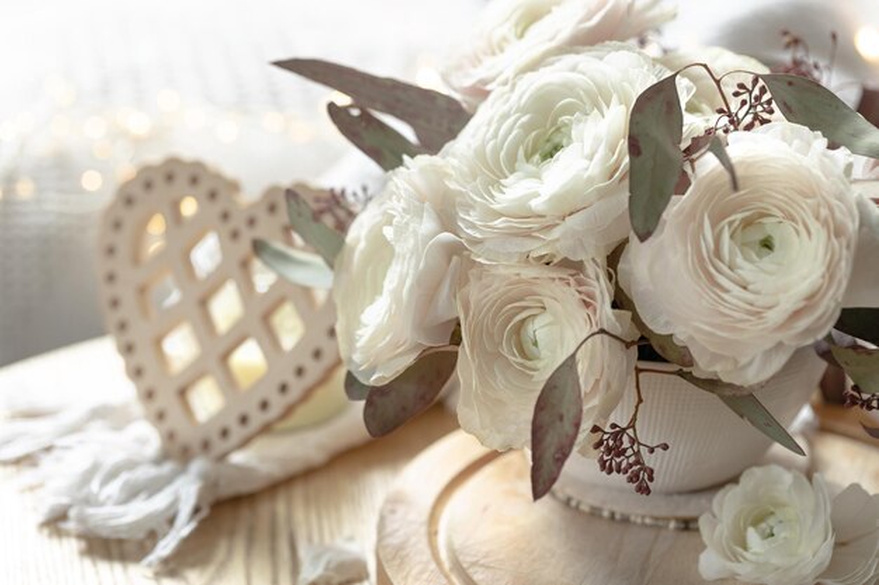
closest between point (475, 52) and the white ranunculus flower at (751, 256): white ranunculus flower at (751, 256)
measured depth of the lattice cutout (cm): 83.1
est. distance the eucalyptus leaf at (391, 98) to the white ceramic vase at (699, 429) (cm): 17.7
